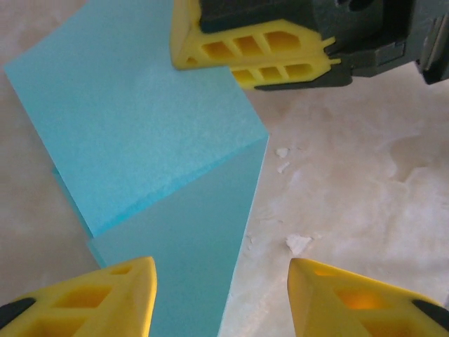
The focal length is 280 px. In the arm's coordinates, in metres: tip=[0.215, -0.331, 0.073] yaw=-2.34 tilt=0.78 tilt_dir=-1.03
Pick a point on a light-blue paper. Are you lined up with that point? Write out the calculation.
Light-blue paper: pixel (155, 147)
Going straight down, the gripper lands at: (194, 264)
Error right in the image: about -0.025 m
Error up in the image: about 0.049 m
Image right, in the arm's axes = (cos(yaw), sin(yaw)) = (cos(-2.34), sin(-2.34)) = (-0.696, -0.718)
Image up, in the arm's axes = (-sin(yaw), cos(yaw)) = (0.718, -0.696)
Move = error right * image right + error up * image up = -0.025 * (-0.696, -0.718) + 0.049 * (0.718, -0.696) = (0.053, -0.016) m
New position = tip + move = (0.215, -0.331) + (0.053, -0.016) = (0.268, -0.347) m
Length of the move = sqrt(0.053^2 + (-0.016)^2) = 0.055 m
Lined up (within 0.02 m)? 0.055 >= 0.02, so no
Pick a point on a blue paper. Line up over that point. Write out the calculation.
Blue paper: pixel (131, 128)
Going straight down, the gripper lands at: (194, 264)
Error right in the image: about -0.036 m
Error up in the image: about 0.059 m
Image right, in the arm's axes = (cos(yaw), sin(yaw)) = (cos(-2.34), sin(-2.34)) = (-0.696, -0.718)
Image up, in the arm's axes = (-sin(yaw), cos(yaw)) = (0.718, -0.696)
Move = error right * image right + error up * image up = -0.036 * (-0.696, -0.718) + 0.059 * (0.718, -0.696) = (0.067, -0.015) m
New position = tip + move = (0.215, -0.331) + (0.067, -0.015) = (0.282, -0.346) m
Length of the move = sqrt(0.067^2 + (-0.015)^2) = 0.069 m
Already lined up (within 0.02 m)? 0.069 >= 0.02, so no
